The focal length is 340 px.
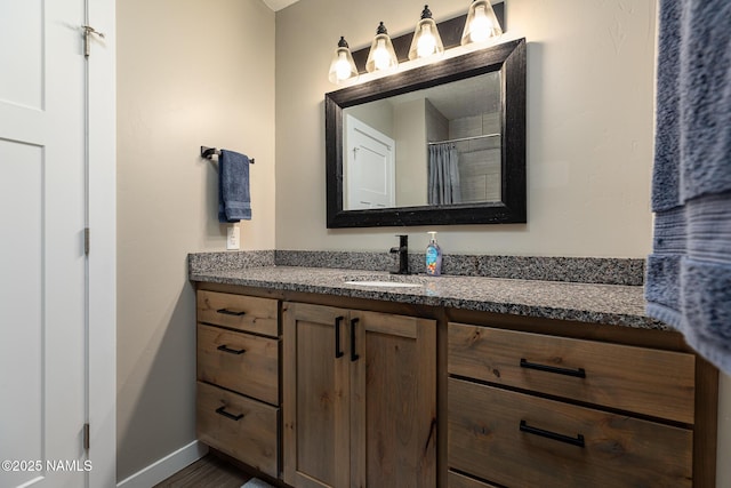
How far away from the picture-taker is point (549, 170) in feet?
4.23

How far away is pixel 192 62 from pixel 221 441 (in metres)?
1.75

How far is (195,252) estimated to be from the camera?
1.61 metres

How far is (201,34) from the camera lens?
164cm

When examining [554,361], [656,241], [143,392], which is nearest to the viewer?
[656,241]

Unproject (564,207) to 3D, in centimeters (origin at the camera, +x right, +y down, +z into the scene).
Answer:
(75, -14, 126)

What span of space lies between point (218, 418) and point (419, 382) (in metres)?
1.02

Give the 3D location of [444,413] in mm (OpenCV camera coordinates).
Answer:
(231, 491, 974)

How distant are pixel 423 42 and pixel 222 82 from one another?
1030 mm

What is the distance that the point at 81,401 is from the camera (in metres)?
1.25

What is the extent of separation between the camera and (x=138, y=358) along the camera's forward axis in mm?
1404

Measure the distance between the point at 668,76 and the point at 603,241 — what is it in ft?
3.07

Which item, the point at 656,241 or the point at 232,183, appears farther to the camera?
the point at 232,183

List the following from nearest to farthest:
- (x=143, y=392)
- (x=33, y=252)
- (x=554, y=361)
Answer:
(x=554, y=361)
(x=33, y=252)
(x=143, y=392)

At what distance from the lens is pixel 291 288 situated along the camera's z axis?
4.07ft

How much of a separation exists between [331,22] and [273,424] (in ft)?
6.49

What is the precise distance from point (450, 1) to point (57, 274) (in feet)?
6.23

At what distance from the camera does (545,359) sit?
818 mm

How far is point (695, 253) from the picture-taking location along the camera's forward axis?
33 cm

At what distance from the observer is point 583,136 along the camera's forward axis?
4.02ft

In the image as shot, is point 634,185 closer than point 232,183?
Yes

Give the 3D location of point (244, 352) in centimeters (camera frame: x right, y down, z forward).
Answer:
(-50, 45, 139)

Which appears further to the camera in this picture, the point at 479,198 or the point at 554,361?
the point at 479,198
